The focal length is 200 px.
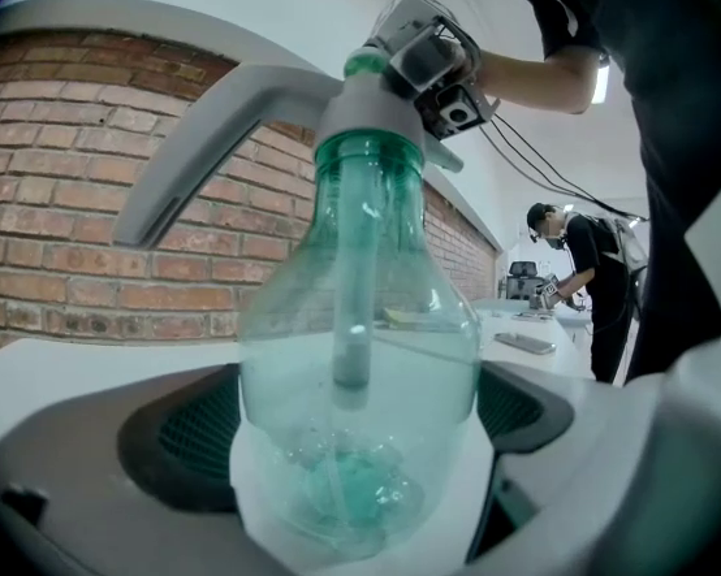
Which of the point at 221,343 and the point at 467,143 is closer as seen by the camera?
the point at 221,343

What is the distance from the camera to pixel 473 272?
1.626 metres

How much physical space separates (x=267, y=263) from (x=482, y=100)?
475 mm

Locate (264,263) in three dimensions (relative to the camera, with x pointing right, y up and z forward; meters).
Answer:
(-0.222, 0.055, 0.429)

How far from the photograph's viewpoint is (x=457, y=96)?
117mm

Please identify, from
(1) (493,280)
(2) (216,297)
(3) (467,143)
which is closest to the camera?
(2) (216,297)

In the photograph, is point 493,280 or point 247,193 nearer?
point 247,193

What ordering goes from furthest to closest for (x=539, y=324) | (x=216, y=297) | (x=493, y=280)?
(x=493, y=280)
(x=539, y=324)
(x=216, y=297)

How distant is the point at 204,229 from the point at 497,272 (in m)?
3.094

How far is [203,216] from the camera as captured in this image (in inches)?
12.77

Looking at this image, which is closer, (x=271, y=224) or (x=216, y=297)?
(x=216, y=297)

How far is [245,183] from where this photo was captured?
0.375 meters

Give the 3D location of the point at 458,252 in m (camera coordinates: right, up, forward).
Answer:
(0.718, 0.248, 1.328)

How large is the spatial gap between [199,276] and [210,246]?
6.5 cm

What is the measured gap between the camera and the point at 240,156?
0.355 metres

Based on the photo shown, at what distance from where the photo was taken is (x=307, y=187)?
19.22 inches

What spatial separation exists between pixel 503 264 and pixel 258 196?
121.65 inches

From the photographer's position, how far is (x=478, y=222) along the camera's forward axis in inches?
55.24

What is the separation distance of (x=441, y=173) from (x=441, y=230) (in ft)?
1.263

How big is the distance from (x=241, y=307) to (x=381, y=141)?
1.428 ft

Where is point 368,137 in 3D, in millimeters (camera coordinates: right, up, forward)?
(4, 69, 75)

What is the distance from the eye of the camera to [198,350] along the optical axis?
1.025ft

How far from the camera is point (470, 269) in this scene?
156.1 centimetres
